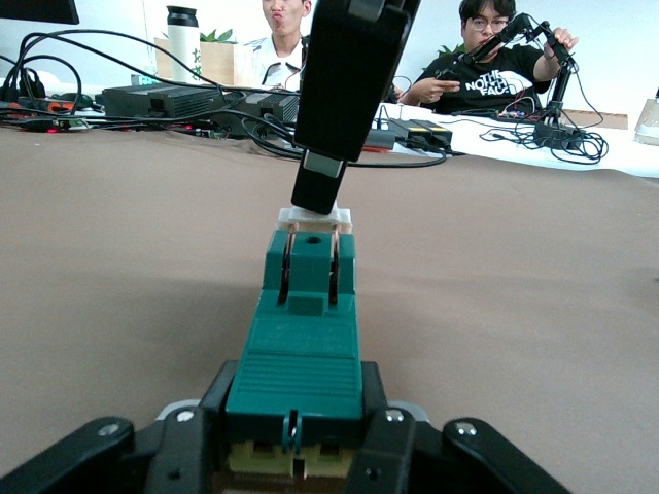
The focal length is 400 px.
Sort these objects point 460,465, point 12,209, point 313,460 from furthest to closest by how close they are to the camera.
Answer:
point 12,209 > point 313,460 > point 460,465

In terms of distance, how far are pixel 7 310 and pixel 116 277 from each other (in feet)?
0.17

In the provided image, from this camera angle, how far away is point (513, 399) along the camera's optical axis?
0.558 feet

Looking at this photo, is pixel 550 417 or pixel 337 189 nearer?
pixel 550 417

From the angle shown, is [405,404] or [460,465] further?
[405,404]

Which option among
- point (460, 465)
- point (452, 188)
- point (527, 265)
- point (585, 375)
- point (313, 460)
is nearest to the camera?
point (460, 465)

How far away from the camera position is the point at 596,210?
1.374ft

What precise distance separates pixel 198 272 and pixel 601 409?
0.726ft

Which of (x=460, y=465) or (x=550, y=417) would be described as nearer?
(x=460, y=465)

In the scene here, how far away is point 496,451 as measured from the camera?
0.326 ft

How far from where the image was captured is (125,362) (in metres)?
0.17

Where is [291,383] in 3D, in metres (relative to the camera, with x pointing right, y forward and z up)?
(-0.013, 0.131, -0.044)

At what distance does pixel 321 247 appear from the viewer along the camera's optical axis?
185mm

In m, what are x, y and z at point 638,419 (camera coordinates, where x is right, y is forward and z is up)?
(0.128, 0.165, -0.070)

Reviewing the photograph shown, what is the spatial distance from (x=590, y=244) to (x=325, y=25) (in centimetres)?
30.2

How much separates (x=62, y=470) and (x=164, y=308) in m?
0.13

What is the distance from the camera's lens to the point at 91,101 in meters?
0.81

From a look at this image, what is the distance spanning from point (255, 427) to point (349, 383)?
3.3 centimetres

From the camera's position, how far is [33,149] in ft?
1.57

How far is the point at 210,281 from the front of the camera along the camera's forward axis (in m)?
0.24

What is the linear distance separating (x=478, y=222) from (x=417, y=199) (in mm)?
73

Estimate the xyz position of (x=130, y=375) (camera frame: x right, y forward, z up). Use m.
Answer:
(-0.086, 0.168, -0.052)

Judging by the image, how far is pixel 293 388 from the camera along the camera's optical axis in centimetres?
13.0
